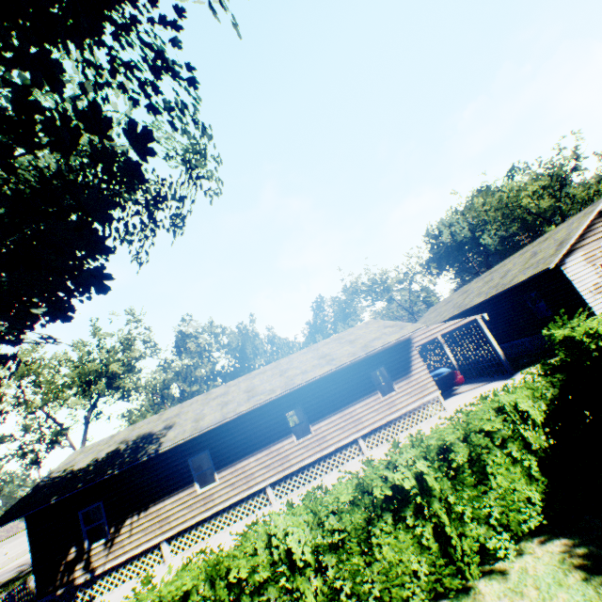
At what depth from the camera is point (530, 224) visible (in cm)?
7869

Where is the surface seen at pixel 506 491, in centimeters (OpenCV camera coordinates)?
(362, 336, 530)

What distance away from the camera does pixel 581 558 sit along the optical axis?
4.70 m

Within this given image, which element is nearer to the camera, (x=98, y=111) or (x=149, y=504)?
(x=98, y=111)

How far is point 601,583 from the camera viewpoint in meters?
4.21

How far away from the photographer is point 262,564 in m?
4.86

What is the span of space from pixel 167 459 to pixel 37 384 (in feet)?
62.1

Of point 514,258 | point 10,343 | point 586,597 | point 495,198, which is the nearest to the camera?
point 586,597

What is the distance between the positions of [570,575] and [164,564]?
15.2 metres

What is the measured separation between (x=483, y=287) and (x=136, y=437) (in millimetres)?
25808

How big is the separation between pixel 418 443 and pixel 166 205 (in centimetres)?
1263

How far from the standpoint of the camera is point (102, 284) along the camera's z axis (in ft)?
22.3

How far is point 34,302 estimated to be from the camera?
34.2ft

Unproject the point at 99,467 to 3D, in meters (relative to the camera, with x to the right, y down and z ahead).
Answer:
(-9.42, 7.79, 14.05)

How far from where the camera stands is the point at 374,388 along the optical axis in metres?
16.2

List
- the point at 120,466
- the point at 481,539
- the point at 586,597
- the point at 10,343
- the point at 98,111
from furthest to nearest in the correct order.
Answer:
the point at 120,466, the point at 10,343, the point at 98,111, the point at 481,539, the point at 586,597

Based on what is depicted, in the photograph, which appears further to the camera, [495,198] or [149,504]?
[495,198]

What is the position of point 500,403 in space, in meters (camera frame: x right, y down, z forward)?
(4.49, 2.29, 6.75)

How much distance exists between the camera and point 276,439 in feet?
49.3

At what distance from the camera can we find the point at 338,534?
5.20 m

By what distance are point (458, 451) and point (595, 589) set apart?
219cm

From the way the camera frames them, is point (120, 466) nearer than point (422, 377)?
Yes

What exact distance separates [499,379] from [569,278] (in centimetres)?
660
